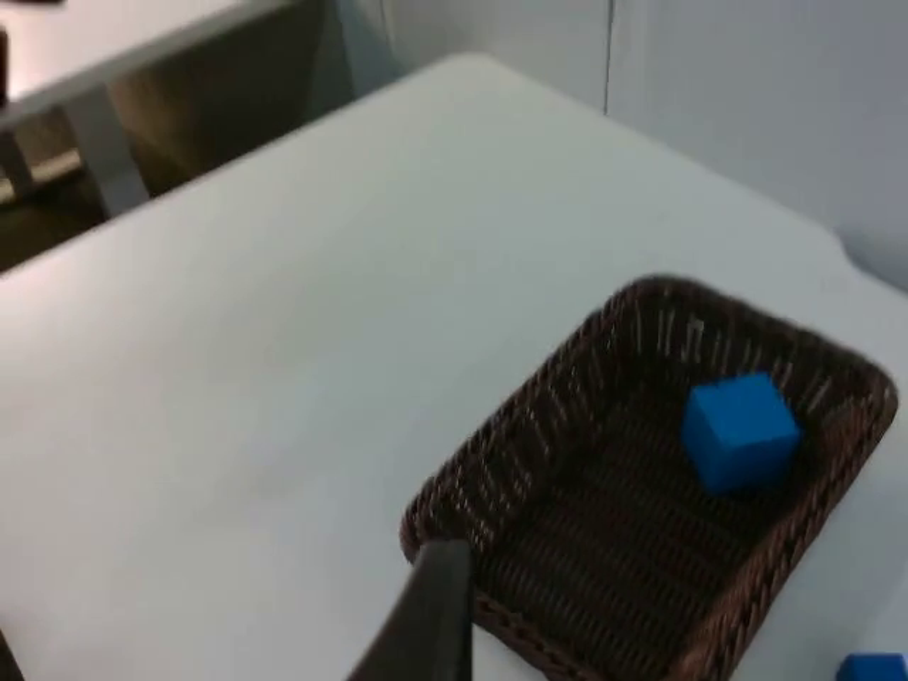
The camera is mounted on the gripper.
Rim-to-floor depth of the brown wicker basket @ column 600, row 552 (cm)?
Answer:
5.9
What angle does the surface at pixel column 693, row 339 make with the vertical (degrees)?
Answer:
21
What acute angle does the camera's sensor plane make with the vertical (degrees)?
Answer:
45
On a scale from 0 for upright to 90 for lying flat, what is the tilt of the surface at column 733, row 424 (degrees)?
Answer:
88
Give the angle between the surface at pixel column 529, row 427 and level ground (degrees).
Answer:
72
